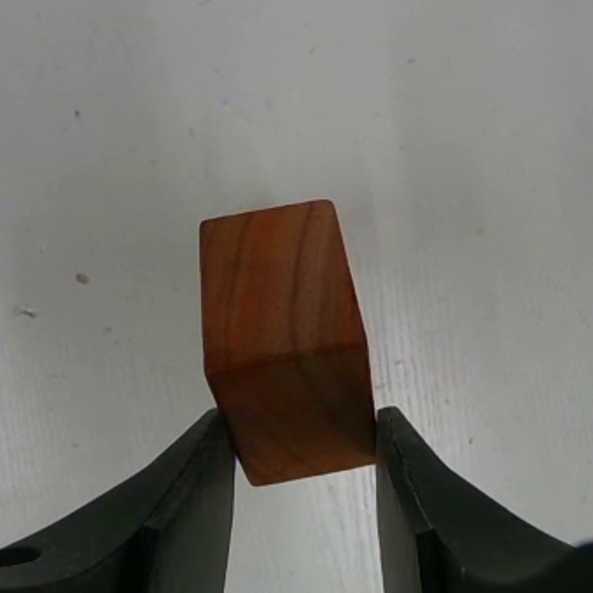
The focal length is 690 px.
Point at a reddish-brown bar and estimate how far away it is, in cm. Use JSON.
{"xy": [286, 357], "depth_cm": 12.6}
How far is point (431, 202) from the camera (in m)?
0.313
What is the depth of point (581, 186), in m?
0.320
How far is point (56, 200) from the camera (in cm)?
29.6
